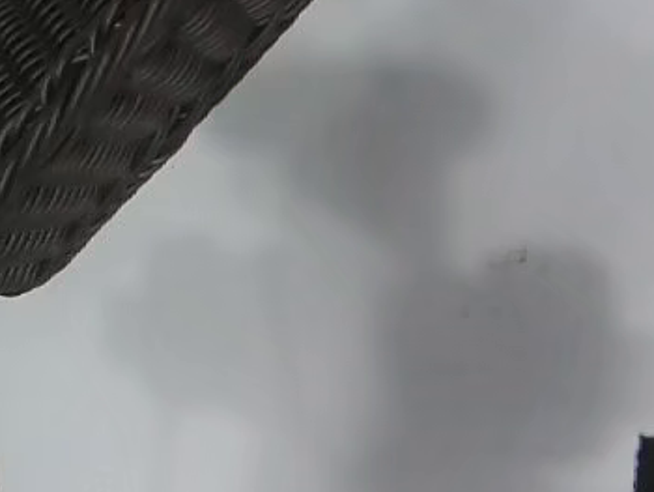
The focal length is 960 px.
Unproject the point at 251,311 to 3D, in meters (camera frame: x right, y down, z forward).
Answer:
(-0.025, 0.022, 0.319)

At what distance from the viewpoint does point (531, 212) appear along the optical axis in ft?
0.943

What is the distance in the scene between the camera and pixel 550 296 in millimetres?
279

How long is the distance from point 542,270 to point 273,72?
11.8cm

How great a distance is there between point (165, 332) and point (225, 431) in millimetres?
42

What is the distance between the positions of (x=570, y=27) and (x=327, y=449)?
0.487 ft

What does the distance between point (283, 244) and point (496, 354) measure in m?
0.081

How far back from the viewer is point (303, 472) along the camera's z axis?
298 mm

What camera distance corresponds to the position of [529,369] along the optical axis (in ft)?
0.909

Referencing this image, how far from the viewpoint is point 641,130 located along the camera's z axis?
278mm

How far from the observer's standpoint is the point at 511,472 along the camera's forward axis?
272 millimetres

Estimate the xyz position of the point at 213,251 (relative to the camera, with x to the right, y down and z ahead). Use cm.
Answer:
(-3.9, 0.2, 32.9)

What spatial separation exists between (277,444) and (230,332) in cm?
4.1

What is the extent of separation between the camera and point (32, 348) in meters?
0.351

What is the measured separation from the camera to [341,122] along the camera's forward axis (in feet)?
1.051

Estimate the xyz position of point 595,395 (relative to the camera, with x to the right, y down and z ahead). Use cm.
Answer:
(7.4, 4.1, 26.6)

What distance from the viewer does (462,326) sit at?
0.288 m

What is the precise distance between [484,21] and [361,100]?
0.046m
